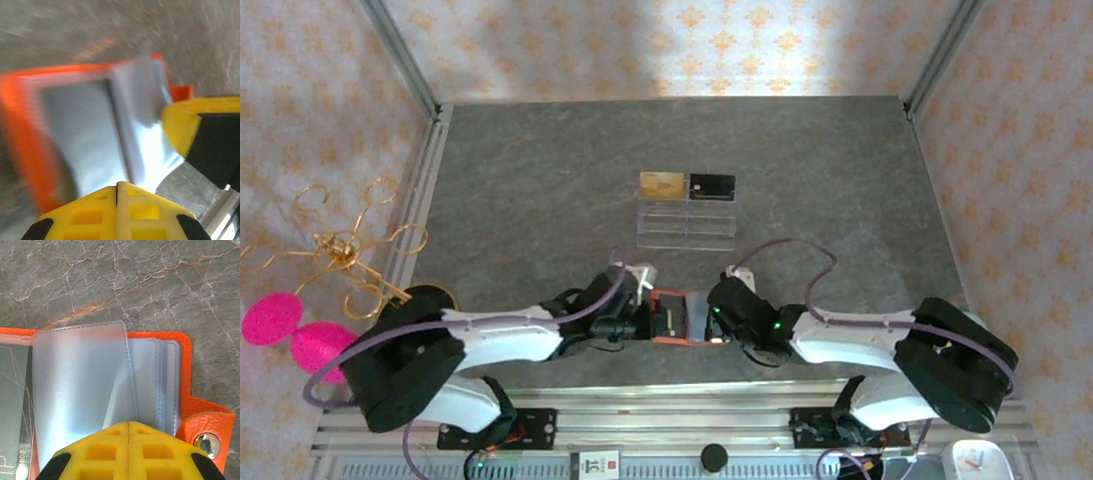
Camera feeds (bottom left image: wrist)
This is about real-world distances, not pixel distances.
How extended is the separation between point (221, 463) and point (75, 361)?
7.8 centimetres

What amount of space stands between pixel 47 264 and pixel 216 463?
14.8cm

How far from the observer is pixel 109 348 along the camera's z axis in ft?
0.309

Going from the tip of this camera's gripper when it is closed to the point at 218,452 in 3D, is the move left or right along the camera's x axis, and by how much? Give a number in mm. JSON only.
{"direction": "right", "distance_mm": 34}

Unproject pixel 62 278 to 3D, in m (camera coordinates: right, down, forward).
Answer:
(-0.037, -0.052, 0.126)

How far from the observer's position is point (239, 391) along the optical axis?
8.2cm

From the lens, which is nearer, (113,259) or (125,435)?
(125,435)

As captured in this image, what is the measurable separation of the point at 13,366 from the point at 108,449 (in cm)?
7.4

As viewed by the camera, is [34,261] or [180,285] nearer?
[180,285]

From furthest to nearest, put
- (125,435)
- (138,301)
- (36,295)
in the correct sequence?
(36,295)
(138,301)
(125,435)

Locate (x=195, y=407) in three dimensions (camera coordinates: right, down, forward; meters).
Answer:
(0.034, 0.021, 0.086)

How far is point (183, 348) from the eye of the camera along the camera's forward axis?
0.297ft

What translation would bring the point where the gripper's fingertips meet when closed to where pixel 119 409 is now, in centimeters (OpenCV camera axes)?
(-0.6, -1.1, 0.0)

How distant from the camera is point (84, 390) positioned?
0.096m

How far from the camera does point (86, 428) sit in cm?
9.6

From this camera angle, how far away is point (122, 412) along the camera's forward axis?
9.4 centimetres

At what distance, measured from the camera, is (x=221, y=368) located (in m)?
0.086

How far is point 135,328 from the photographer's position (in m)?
0.103

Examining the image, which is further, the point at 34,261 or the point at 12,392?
the point at 34,261

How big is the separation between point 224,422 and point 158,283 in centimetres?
7.3

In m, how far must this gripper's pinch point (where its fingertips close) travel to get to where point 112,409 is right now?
0.014

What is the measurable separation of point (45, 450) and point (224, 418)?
0.284 ft

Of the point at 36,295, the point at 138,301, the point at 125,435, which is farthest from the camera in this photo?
the point at 36,295

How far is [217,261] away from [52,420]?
0.112m

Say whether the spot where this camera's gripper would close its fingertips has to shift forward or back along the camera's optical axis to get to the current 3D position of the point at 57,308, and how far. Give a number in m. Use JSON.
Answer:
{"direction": "forward", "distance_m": 0.032}

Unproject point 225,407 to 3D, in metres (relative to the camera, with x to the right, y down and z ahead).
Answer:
(0.047, 0.021, 0.083)

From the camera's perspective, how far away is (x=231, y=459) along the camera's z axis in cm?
8.1
